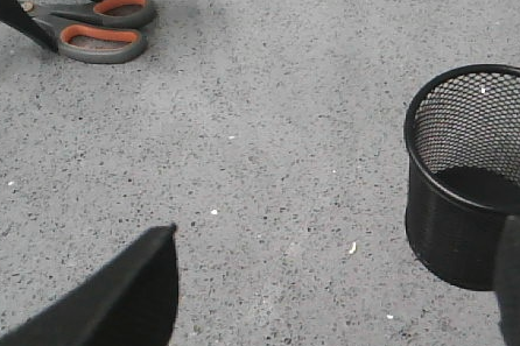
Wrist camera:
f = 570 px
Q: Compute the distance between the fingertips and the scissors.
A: 405 millimeters
